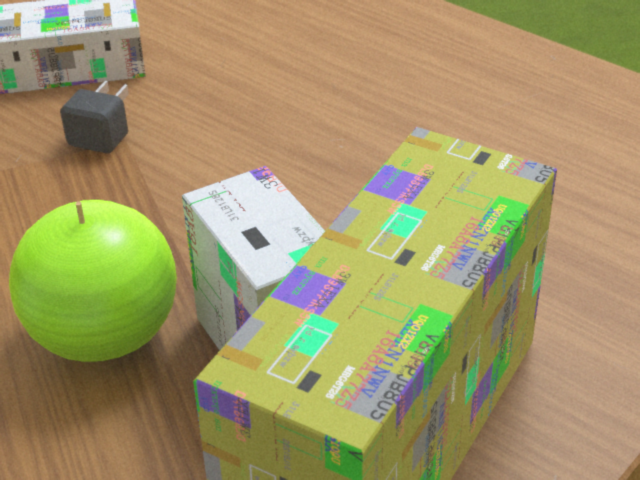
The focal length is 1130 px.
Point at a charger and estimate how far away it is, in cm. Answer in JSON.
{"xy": [95, 119], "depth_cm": 61.4}
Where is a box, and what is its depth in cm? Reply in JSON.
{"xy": [388, 325], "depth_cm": 38.1}
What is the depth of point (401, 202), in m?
0.432
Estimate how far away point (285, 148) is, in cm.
63.2
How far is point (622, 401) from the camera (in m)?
0.484
